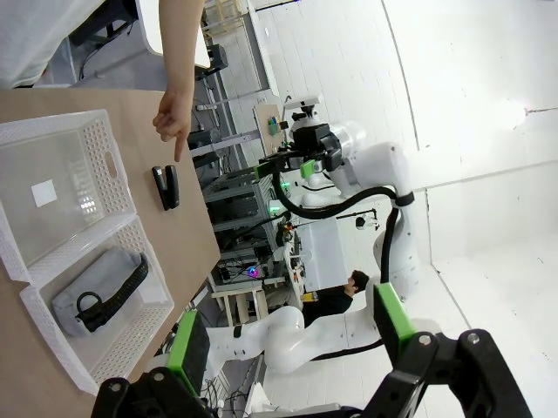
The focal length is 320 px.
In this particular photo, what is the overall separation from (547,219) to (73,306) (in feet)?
18.142

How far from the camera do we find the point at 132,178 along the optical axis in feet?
2.255

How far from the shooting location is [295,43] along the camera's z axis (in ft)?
11.992

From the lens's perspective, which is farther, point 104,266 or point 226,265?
point 226,265

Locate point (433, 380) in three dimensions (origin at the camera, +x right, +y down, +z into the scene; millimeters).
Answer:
(53, 58, 90)

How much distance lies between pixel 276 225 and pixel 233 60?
2443 mm

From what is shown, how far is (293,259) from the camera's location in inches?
108.83

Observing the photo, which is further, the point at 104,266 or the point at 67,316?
the point at 104,266

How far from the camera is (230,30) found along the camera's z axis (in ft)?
11.957

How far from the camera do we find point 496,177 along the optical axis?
370.4 cm

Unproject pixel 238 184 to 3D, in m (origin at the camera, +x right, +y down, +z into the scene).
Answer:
(-0.370, -0.261, 2.755)

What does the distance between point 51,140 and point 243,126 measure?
3.786 m

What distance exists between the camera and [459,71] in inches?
132.77

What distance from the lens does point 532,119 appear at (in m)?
3.303

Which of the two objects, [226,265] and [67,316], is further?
[226,265]

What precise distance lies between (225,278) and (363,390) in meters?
1.735

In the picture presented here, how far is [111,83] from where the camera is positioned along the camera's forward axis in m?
1.844
